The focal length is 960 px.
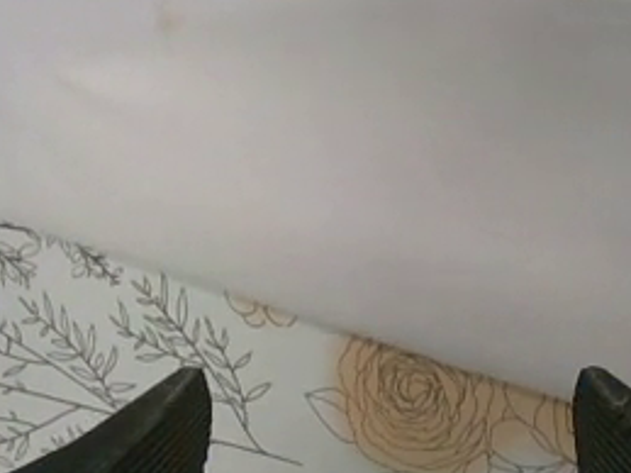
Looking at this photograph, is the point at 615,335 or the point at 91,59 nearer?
the point at 615,335

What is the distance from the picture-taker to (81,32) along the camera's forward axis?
23.7 centimetres

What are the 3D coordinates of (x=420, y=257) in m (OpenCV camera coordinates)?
(0.024, 0.005, 0.211)

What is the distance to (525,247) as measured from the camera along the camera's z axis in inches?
7.94

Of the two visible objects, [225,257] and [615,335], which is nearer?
[615,335]

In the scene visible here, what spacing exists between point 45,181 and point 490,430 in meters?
0.127

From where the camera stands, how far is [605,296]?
19.6 cm

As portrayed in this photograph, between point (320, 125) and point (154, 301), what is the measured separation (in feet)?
0.207

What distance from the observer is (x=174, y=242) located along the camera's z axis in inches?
9.30

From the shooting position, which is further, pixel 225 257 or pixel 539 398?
pixel 225 257

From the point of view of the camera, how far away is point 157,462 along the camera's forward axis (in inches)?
4.62

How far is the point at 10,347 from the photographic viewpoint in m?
0.262

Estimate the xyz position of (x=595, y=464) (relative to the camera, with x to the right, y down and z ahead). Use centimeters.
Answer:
(3.8, 3.1, 12.7)

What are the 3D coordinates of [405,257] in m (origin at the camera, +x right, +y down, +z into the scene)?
(0.020, 0.005, 0.213)

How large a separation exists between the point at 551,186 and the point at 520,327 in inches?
1.24

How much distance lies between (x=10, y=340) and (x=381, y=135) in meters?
0.119

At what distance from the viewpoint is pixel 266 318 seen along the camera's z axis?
229 millimetres

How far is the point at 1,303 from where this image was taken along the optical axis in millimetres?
261

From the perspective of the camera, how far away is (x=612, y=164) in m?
0.191

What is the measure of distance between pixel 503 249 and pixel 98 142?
10.3 centimetres

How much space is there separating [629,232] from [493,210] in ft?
0.095
